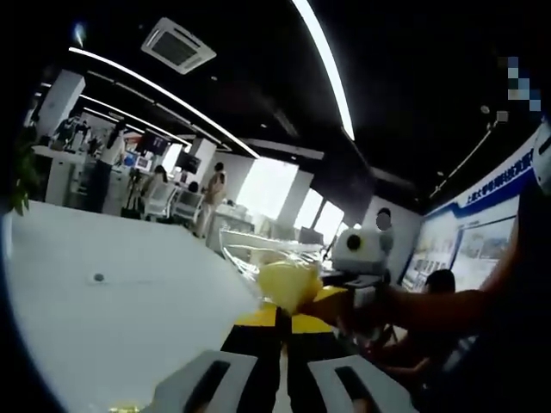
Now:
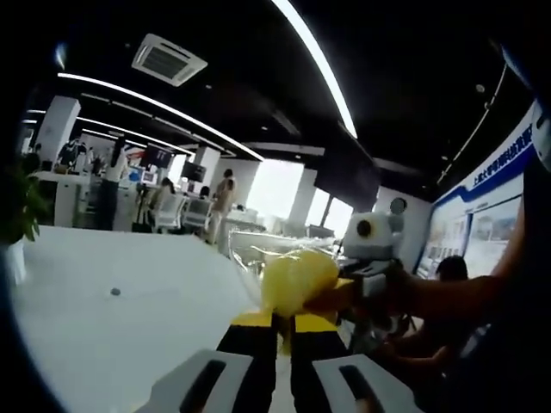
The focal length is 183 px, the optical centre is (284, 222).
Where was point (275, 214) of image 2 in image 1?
[264, 213]
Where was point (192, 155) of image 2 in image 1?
[188, 145]
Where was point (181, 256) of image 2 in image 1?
[169, 247]
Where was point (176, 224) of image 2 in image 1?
[165, 213]
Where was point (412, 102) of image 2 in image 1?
[415, 116]
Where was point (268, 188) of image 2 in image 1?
[260, 186]
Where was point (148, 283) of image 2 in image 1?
[134, 272]
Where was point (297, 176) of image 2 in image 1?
[290, 178]
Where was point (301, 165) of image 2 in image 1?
[296, 167]
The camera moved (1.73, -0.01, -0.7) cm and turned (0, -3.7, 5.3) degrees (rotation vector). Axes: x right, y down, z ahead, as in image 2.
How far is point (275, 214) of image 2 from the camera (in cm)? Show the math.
Match in image 1: (264, 213)
Lens distortion: small
With the camera's turn undone = (264, 213) rotated by (0, 3.7, -5.3) degrees = (275, 214)
Shift in x = 275 − 275 = 0 px, too small to triangulate
Depth by eye ≈ 460.3 cm
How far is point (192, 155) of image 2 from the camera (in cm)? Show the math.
Match in image 1: (188, 145)
Lens distortion: too large to triangulate
Depth by eye ≈ 492.2 cm
